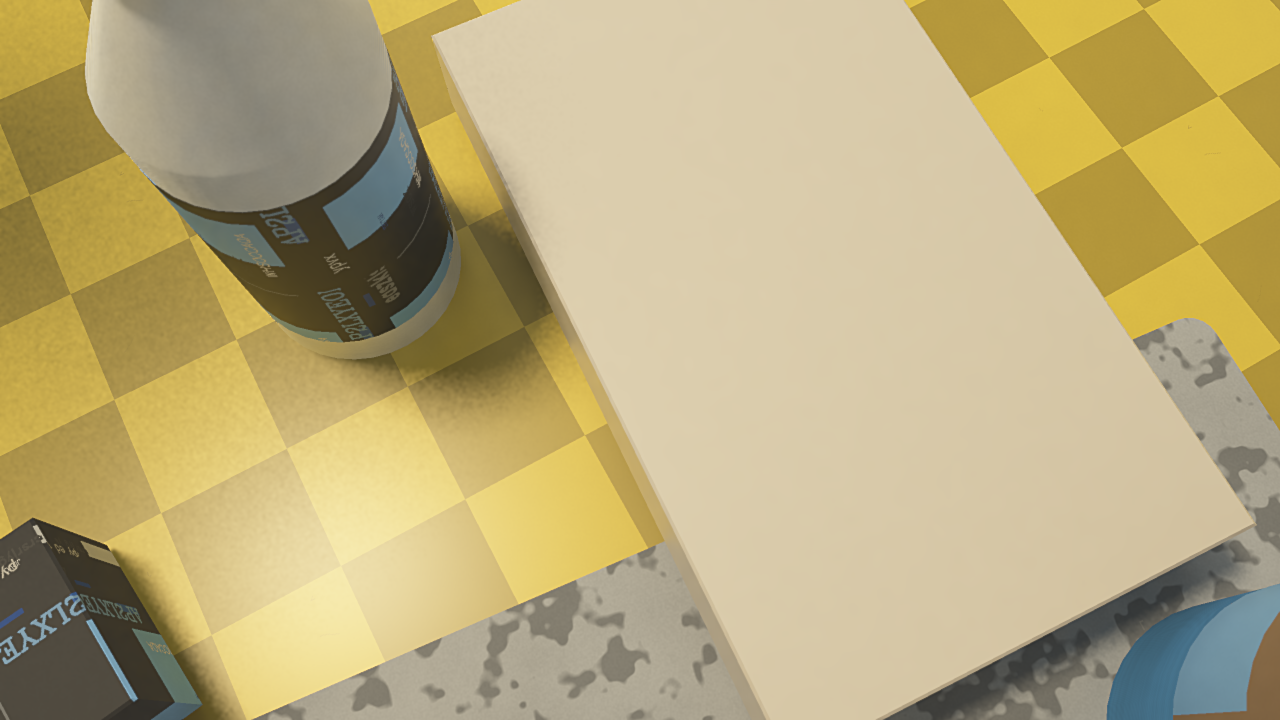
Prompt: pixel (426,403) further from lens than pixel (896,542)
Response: Yes.

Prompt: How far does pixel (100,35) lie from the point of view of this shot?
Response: Approx. 21.4 cm.

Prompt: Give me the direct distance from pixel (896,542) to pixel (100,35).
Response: Approx. 21.0 cm.

